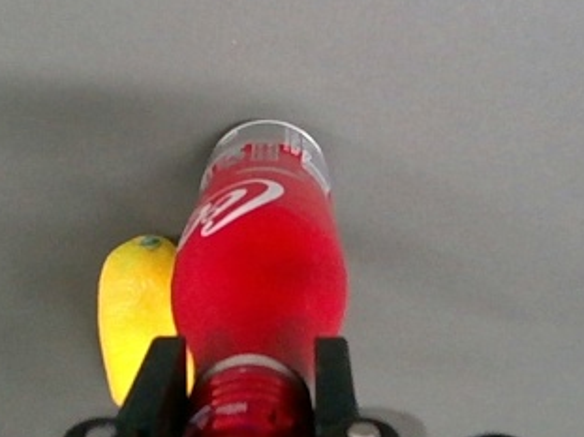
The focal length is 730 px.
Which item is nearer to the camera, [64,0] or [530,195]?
[64,0]

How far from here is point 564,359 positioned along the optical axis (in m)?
0.356

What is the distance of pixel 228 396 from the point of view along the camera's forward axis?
13.3 cm

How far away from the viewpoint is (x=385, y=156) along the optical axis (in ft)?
1.043

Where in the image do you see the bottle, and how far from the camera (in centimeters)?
[256, 274], 17.3 centimeters

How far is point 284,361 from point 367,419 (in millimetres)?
33

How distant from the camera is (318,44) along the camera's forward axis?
0.300 meters

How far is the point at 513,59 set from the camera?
306 millimetres

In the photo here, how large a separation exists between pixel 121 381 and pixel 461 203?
0.164 metres

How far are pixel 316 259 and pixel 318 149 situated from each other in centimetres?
12.9

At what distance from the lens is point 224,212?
197 millimetres

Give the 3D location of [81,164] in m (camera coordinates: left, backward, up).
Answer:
(0.092, -0.313, 0.024)

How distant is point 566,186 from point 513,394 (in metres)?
0.106

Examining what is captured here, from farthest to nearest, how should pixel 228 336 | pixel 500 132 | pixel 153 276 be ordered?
1. pixel 500 132
2. pixel 153 276
3. pixel 228 336

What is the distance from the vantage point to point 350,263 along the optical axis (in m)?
0.334

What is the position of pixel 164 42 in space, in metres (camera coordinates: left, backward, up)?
(0.054, -0.297, 0.074)

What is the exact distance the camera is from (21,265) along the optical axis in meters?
0.328

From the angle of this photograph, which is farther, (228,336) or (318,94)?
(318,94)
